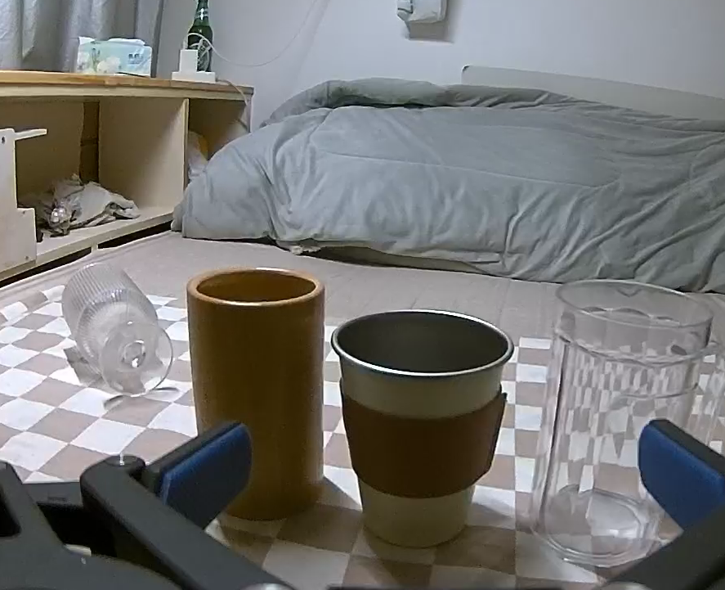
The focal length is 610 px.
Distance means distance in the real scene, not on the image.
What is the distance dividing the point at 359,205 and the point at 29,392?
32.42 inches

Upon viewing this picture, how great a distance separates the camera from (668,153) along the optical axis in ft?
3.96

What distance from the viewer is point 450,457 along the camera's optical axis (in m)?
0.27

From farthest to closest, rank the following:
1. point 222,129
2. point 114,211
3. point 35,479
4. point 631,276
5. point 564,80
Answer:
1. point 222,129
2. point 564,80
3. point 114,211
4. point 631,276
5. point 35,479

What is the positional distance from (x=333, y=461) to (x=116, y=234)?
0.90 meters

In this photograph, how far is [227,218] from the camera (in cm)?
121.7

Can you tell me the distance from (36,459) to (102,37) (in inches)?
52.94

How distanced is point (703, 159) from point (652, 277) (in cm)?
35.4

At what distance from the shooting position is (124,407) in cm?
42.1

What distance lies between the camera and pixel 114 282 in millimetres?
486

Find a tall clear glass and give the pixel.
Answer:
(625, 427)

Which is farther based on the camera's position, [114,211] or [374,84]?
[374,84]

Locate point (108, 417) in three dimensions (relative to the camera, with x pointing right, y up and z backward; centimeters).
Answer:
(-18.5, -8.8, -40.7)

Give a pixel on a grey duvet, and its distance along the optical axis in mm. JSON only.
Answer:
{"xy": [601, 198], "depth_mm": 1128}

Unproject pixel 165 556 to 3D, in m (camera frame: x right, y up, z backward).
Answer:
(-0.025, -0.032, -0.068)

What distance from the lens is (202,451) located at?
11.6 cm

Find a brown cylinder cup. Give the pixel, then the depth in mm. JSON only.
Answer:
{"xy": [257, 386], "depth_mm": 295}

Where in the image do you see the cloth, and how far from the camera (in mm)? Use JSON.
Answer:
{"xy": [29, 443], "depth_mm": 361}

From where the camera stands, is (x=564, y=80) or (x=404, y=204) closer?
(x=404, y=204)

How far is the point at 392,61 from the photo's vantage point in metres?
1.51

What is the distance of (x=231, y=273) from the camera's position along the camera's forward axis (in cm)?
33.6
